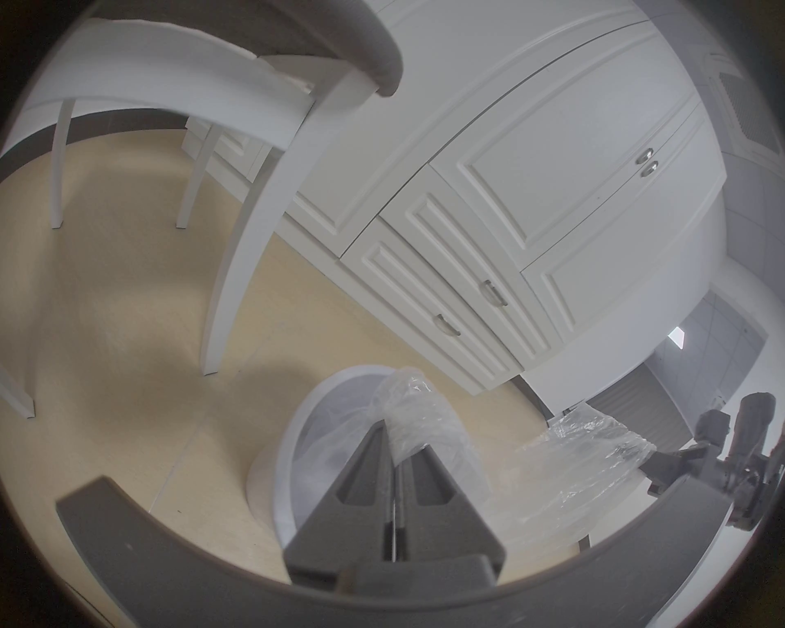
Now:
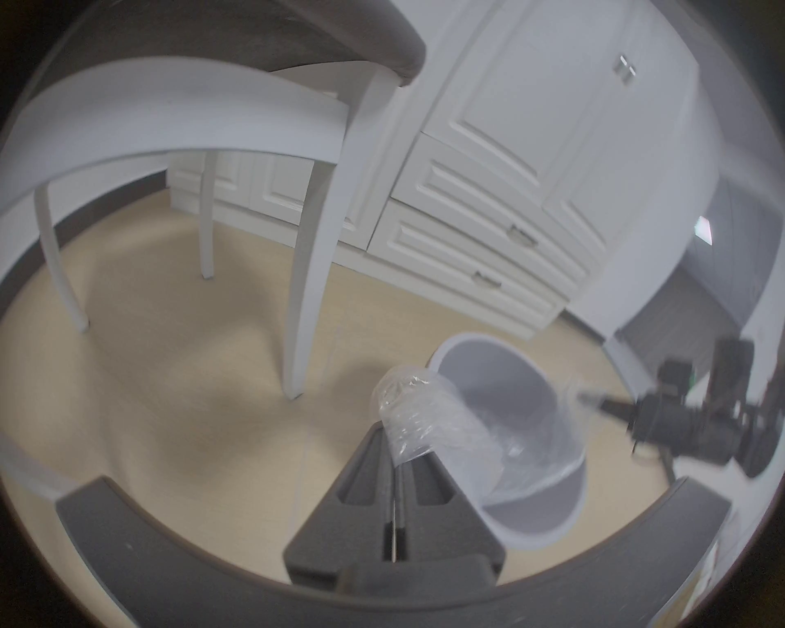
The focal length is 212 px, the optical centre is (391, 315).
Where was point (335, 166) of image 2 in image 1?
[283, 152]
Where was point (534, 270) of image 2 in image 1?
[496, 330]
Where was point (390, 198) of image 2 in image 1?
[378, 216]
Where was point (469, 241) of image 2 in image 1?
[441, 282]
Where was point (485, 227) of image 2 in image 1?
[460, 273]
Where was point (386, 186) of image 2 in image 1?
[377, 203]
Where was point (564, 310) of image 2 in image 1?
[517, 377]
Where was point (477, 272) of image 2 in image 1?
[440, 315]
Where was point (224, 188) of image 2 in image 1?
[231, 150]
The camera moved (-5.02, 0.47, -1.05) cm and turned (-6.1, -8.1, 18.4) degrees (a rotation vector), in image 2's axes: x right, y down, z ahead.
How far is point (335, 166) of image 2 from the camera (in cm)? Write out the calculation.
Match in image 1: (283, 152)
Lens distortion: too large to triangulate
Estimated depth ≈ 11.7 cm
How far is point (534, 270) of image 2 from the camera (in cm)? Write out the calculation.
Match in image 1: (496, 330)
Lens distortion: too large to triangulate
Estimated depth ≈ 61.6 cm
